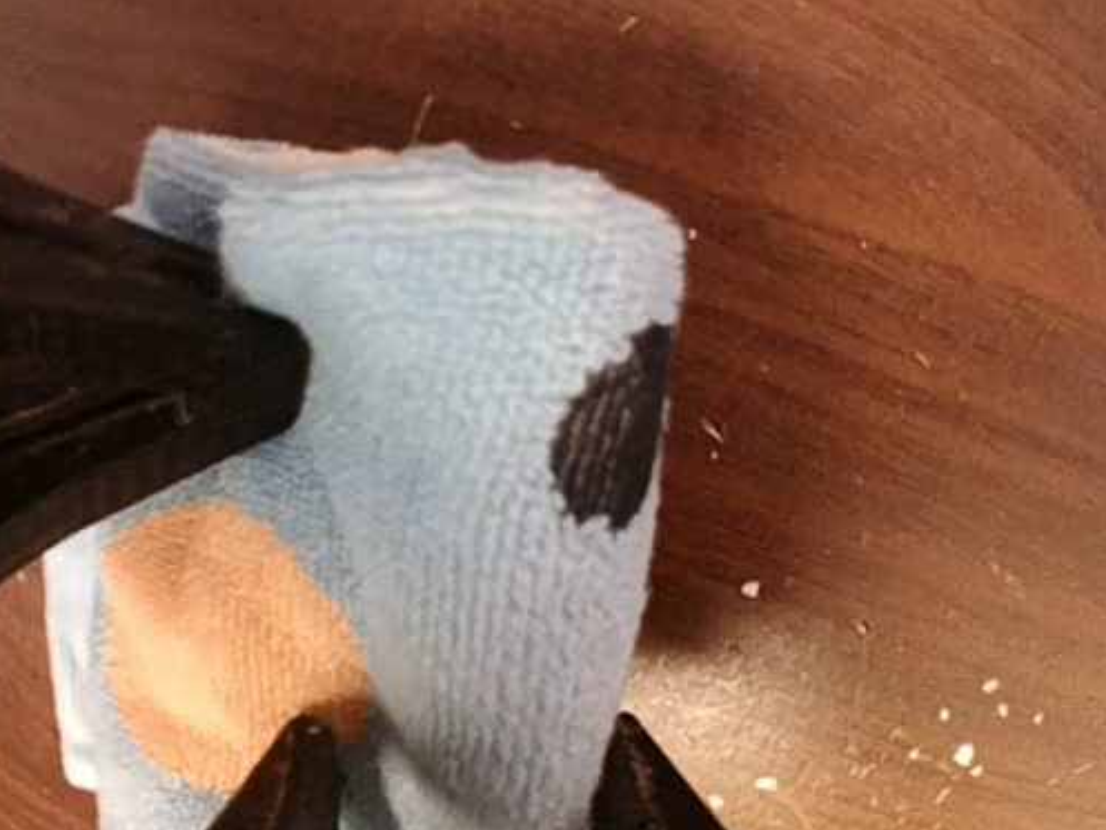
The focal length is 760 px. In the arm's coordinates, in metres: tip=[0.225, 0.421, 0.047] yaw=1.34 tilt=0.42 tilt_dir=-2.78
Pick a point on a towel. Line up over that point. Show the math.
Towel: at (410, 572)
Spot straight below the gripper: (461, 751)
Offset right in the picture ≈ -0.001 m
Offset up in the picture ≈ 0.033 m
Picture right, in the arm's axes = (cos(yaw), sin(yaw)) = (cos(1.34), sin(1.34)) = (0.229, 0.973)
Picture up, in the arm's axes = (-sin(yaw), cos(yaw)) = (-0.973, 0.229)
Move = offset right · picture right + offset up · picture up = -0.001 · (0.229, 0.973) + 0.033 · (-0.973, 0.229) = (-0.032, 0.007) m
Goal = tip + move = (0.225, 0.421) + (-0.032, 0.007) = (0.193, 0.428) m
Distance to move = √((-0.032)² + 0.007²) = 0.033 m
Lined up already (within 0.02 m)? 0.033 ≥ 0.02, so no
